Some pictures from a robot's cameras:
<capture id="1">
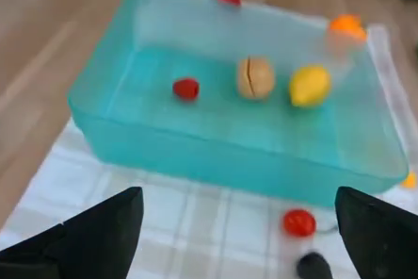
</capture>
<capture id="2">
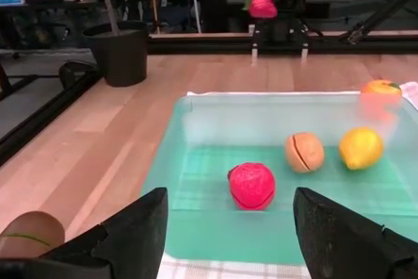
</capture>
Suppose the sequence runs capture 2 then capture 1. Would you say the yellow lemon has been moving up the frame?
Yes
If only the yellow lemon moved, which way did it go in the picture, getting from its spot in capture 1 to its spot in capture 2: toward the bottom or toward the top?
Toward the bottom
